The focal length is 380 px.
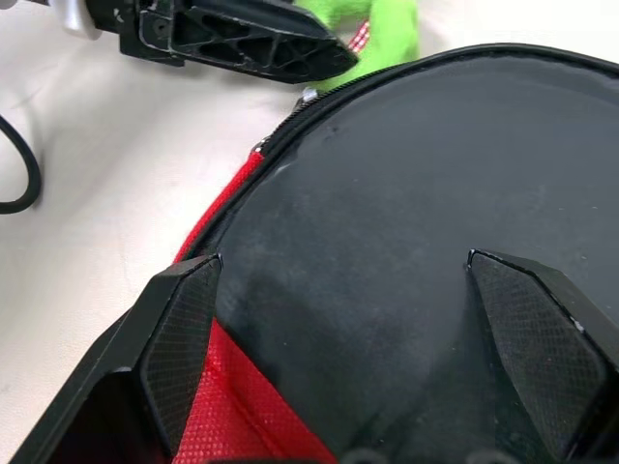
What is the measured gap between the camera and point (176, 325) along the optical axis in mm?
72

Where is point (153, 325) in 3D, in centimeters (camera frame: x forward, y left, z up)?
(6.6, 2.6, -1.6)

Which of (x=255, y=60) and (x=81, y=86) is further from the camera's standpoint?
(x=81, y=86)

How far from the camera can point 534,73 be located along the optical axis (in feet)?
0.44

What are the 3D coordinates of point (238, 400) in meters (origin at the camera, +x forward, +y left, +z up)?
(0.095, 0.017, -0.043)

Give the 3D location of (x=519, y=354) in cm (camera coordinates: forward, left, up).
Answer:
(7.9, -4.5, -2.6)

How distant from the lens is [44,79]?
0.22 m

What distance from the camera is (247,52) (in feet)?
0.49

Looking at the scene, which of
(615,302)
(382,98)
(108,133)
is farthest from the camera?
(108,133)

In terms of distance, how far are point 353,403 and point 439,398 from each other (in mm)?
22

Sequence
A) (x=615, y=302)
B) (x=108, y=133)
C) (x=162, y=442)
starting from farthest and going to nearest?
(x=108, y=133) → (x=615, y=302) → (x=162, y=442)

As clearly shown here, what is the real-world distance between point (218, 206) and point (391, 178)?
0.06m

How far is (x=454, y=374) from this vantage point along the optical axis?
0.10 meters

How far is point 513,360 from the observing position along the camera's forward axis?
0.08 metres

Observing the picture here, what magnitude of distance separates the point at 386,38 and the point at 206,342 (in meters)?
0.14

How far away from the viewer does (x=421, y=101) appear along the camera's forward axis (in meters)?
0.14

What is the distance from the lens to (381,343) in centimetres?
10.4

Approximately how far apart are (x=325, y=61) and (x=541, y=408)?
13.4 centimetres

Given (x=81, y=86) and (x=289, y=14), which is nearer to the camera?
(x=289, y=14)

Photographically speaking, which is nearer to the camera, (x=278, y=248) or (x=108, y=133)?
(x=278, y=248)

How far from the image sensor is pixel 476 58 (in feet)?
0.46

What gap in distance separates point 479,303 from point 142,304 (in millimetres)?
86

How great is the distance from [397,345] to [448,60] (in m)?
0.10
